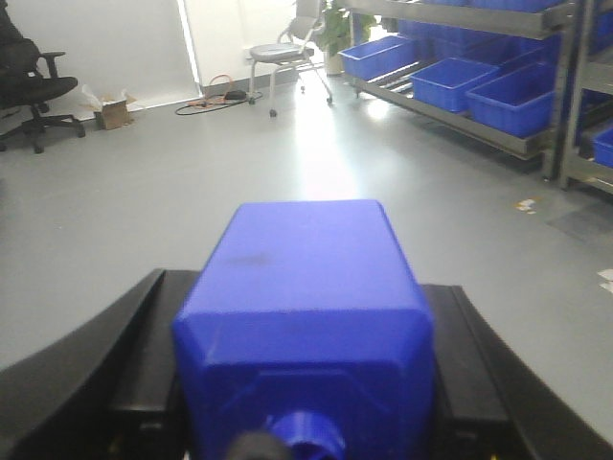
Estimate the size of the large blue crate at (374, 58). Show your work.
Physical size: about 52.1 cm
Opposite edges: (344, 69), (416, 44)
Size in pixels = sqrt((416 - 344)^2 + (69 - 44)^2) = 76 px
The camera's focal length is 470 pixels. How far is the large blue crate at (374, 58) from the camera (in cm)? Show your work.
Depth = focal length * physical size / size in pixels = 470 * 52.1 / 76 = 322.2 cm
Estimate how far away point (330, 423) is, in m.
0.07
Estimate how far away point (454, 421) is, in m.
0.07
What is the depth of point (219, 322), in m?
0.08
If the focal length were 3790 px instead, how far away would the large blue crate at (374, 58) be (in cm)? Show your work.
Depth = focal length * physical size / size in pixels = 3790 * 52.1 / 76 = 2598.1 cm
